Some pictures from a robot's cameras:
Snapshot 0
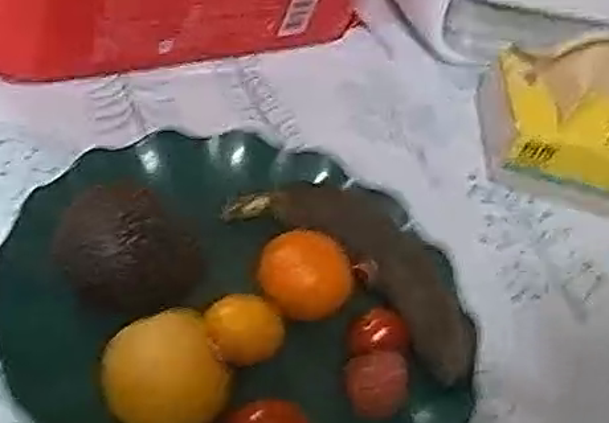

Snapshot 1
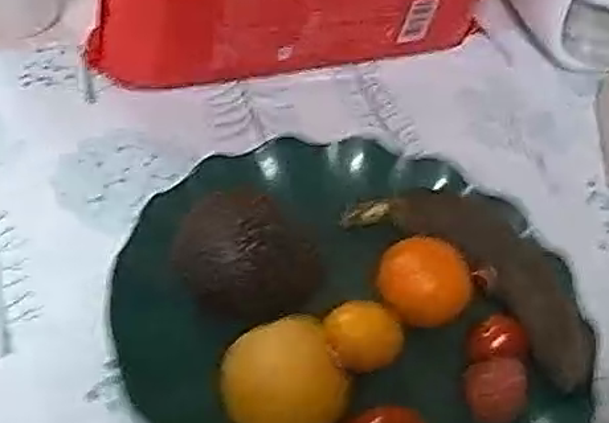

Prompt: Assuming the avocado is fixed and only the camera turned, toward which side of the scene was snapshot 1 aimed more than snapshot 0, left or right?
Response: Left

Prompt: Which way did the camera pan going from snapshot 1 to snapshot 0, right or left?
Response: Right

